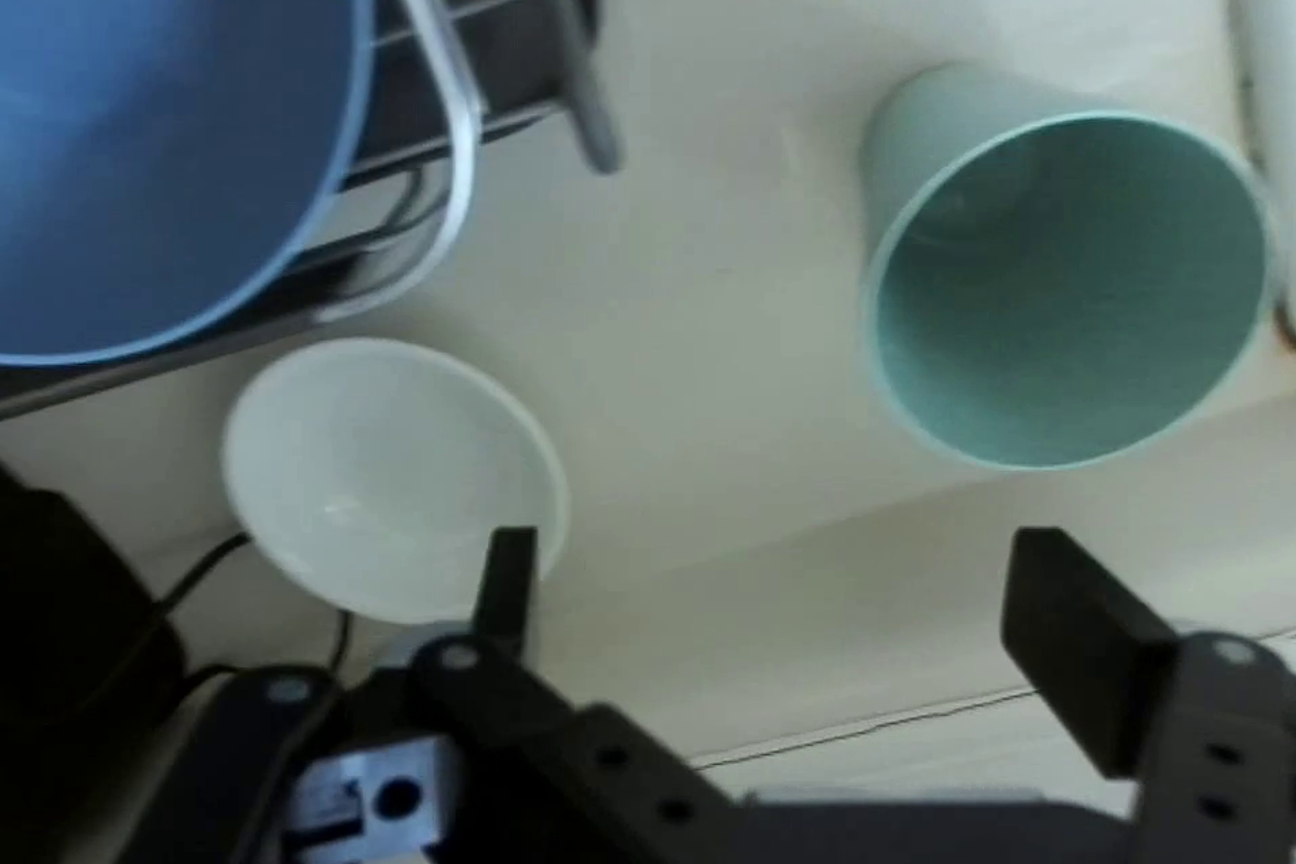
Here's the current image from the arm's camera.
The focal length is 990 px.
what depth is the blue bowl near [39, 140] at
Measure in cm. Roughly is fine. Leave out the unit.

28

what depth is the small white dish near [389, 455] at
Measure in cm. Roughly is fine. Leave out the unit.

41

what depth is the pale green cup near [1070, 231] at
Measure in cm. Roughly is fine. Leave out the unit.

29

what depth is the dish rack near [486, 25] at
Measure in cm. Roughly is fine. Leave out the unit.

28

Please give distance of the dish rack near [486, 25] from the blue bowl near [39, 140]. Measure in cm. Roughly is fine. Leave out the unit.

13

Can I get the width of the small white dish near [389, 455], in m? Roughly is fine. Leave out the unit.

0.14

